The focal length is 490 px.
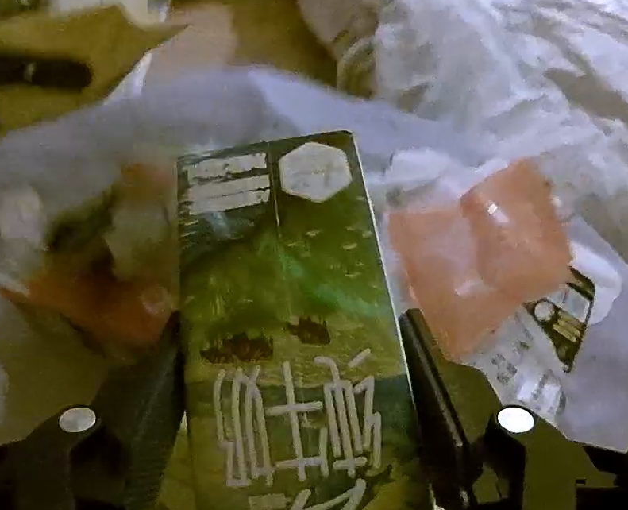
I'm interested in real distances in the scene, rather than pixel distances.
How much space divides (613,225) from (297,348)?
1.339 ft

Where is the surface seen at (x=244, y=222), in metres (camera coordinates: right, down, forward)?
(-0.016, -0.007, 0.110)

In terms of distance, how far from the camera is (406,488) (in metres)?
0.086

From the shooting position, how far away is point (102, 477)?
67 mm

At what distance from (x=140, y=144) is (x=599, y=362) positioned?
0.948 feet

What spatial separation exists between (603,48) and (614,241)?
1.147ft

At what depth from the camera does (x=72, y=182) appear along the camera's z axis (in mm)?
273

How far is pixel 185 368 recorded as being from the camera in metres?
0.098

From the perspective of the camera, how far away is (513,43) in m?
0.565

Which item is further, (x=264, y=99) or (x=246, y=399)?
(x=264, y=99)

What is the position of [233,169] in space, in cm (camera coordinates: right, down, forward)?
(-1.9, -2.1, 11.7)

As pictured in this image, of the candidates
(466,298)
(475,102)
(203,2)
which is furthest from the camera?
(203,2)

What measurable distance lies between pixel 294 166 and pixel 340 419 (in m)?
0.060

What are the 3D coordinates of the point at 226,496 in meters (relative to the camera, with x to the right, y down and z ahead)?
(-0.016, 0.046, 0.085)

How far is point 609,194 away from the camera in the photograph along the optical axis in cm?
39.4

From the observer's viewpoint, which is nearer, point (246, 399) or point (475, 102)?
point (246, 399)

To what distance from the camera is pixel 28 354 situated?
19.8 centimetres

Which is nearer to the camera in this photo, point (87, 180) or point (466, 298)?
point (466, 298)

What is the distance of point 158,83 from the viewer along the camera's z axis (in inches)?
13.01

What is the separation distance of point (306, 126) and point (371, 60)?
15.73 inches

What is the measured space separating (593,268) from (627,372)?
0.066 meters

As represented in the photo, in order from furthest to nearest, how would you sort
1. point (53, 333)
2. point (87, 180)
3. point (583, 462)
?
point (87, 180), point (53, 333), point (583, 462)

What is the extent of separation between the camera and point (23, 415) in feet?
0.593
